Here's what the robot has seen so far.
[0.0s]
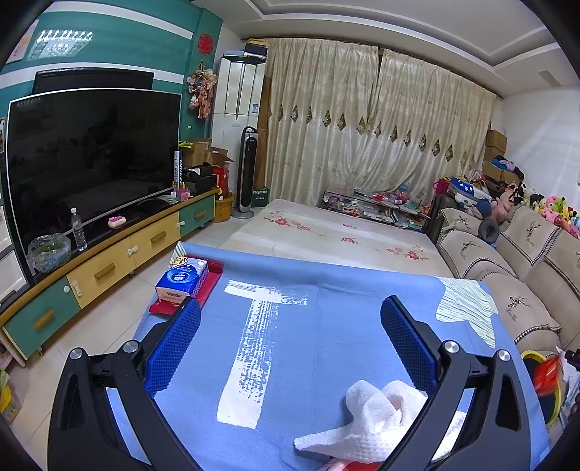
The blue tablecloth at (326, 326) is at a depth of 0.3 metres.
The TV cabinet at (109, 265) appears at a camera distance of 1.0 metres.
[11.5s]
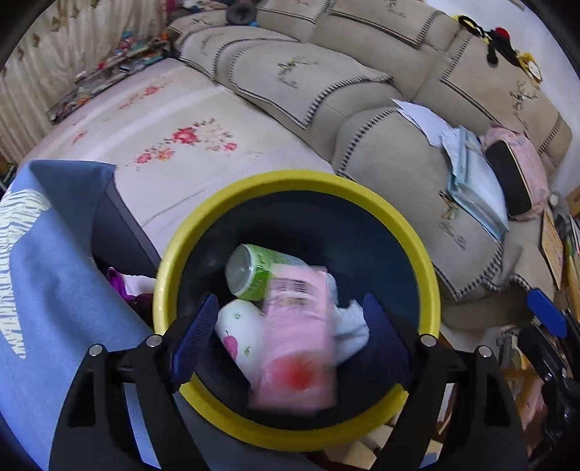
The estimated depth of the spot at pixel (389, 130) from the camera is 0.6 metres.
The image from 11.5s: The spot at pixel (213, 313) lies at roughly 0.1 metres from the camera.
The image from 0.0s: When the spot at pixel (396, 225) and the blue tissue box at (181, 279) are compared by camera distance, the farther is the spot at pixel (396, 225).
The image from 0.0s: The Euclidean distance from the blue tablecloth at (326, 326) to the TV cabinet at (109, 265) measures 1.3 metres.
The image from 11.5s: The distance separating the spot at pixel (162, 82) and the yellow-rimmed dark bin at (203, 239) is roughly 1.6 metres.
